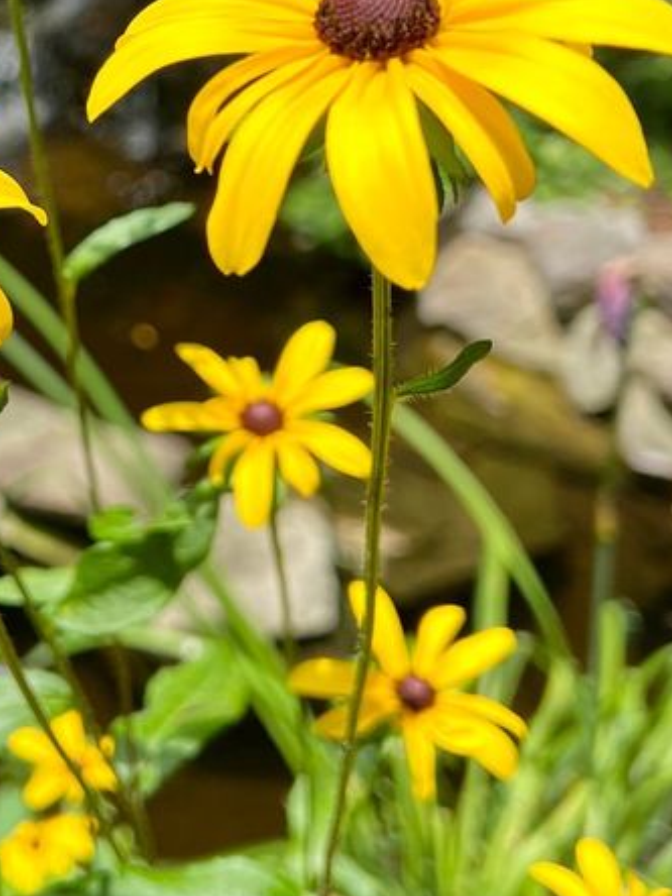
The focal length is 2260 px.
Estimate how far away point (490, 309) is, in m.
1.325
